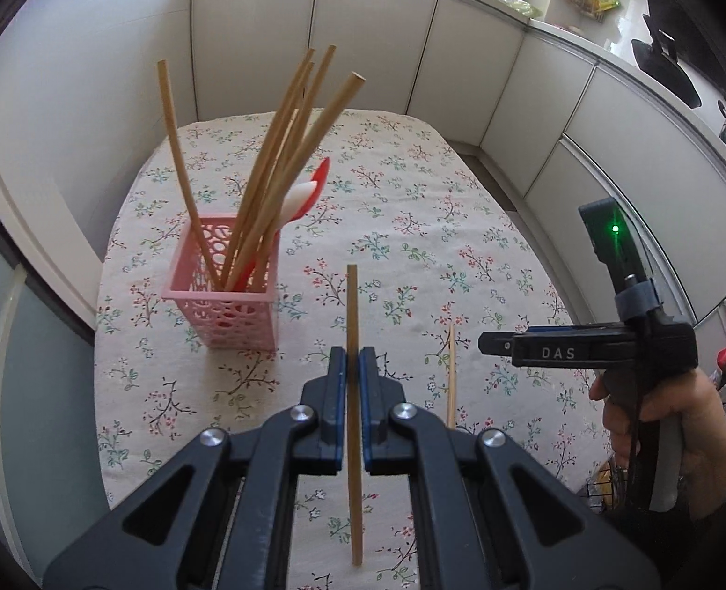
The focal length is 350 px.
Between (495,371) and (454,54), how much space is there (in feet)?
3.504

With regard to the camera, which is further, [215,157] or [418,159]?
[418,159]

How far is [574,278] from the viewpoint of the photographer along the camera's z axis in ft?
2.493

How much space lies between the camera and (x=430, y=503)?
43mm

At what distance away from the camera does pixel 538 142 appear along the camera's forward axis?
797 millimetres

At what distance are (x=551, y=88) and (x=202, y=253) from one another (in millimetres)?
1134

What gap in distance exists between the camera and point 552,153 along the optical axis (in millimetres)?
748

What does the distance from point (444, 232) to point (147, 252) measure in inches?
15.13

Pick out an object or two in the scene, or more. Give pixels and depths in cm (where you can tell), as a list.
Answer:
- wooden chopstick [353, 326]
- basket [224, 312]: 18.3 cm

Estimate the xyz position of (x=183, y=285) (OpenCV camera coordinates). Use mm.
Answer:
(-126, -6, 175)

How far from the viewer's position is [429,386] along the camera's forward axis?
10.28 inches

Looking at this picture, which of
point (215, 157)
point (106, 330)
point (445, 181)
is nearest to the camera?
point (106, 330)

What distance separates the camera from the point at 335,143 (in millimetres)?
461

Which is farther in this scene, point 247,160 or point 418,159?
point 418,159

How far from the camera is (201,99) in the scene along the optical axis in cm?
70.9

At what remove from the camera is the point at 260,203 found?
0.178 m

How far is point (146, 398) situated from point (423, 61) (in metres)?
1.157

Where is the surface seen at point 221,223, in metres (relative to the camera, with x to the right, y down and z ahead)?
(-0.107, -0.054, 0.196)
